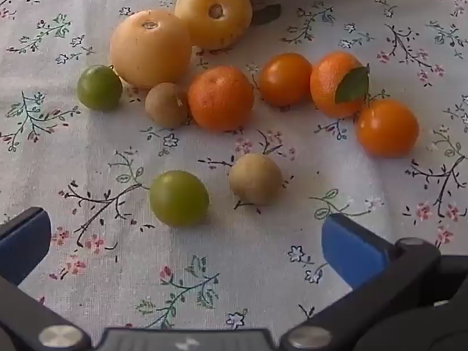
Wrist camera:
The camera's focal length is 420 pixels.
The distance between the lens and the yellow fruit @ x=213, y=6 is 26.8 centimetres.
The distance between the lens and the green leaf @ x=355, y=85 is 22.3 centimetres.
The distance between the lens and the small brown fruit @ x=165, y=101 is 24.0 centimetres.
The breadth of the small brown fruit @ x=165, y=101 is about 2.4 centimetres.
